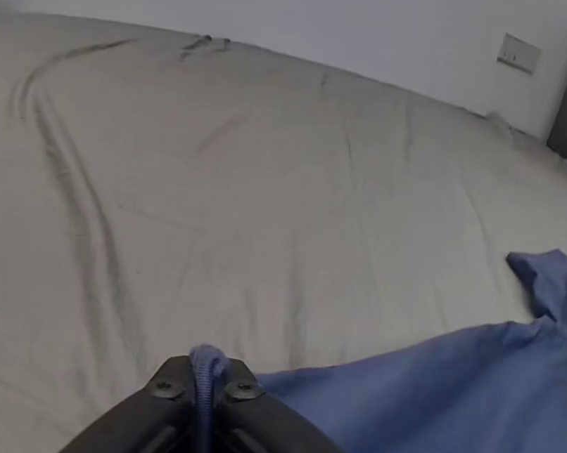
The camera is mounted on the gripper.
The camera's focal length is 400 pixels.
The estimated depth of the spot at <527, 162> from the camera is 0.941 m.
Between the spot at <315, 447> and the spot at <447, 185>, the object deeper in the scene is the spot at <447, 185>.
The spot at <56, 112> is at a depth of 0.479 m.
Of the two, the spot at <459, 333> and the spot at <360, 185>, the one nearest the camera is the spot at <459, 333>.
The distance separating the spot at <56, 112> and the spot at <459, 333> is roughly 0.551 m.
From where the picture was taken, the spot at <474, 260> is about 0.460 m away.
